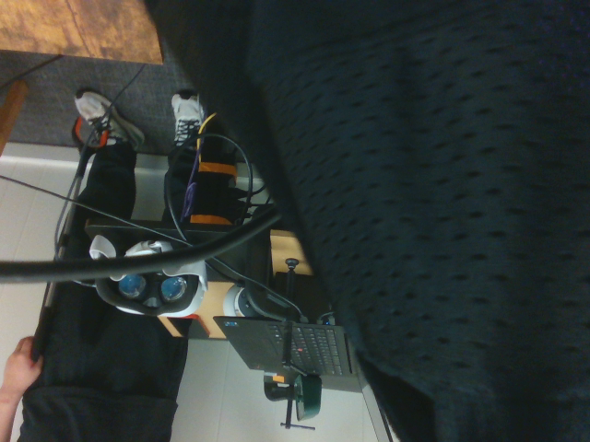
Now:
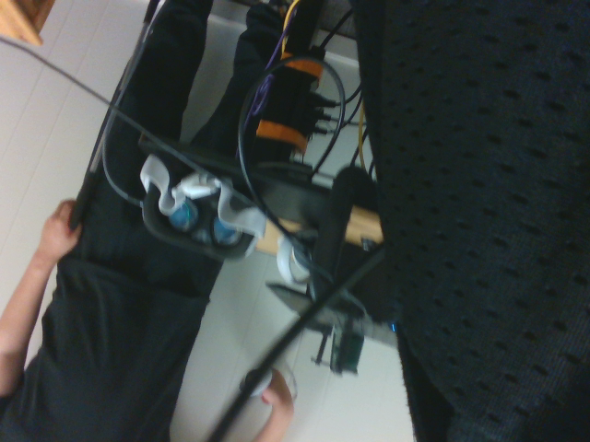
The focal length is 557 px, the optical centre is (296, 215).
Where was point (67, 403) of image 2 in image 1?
out of view
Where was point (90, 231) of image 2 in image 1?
[52, 359]
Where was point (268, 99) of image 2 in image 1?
[196, 198]
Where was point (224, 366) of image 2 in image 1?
out of view
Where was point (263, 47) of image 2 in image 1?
[188, 176]
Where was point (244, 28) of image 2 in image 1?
[167, 169]
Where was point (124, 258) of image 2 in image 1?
[87, 378]
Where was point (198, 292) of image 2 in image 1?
[163, 398]
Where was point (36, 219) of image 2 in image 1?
out of view
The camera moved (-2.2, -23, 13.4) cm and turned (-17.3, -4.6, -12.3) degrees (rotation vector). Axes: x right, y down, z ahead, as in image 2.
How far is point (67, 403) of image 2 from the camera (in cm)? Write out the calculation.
In image 1: out of view, so can't triangulate
Depth ≈ 119.3 cm
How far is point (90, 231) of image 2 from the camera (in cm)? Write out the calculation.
In image 1: (52, 359)
Lens distortion: small
Corrected for the turn = (52, 359) rotated by (17.3, 4.6, 12.3) degrees = (101, 140)
Shift in y = 140 - 231 = -91 px
Pixels from centre = 140 - 215 = -75 px
Depth = (focal length · move down - pixels from centre · move ahead) / shift = (557 · (-23) - (-75) · 13.4) / (-91) = (-12811 - (-1005)) / (-91) = -11806 / (-91) = 129.7 cm
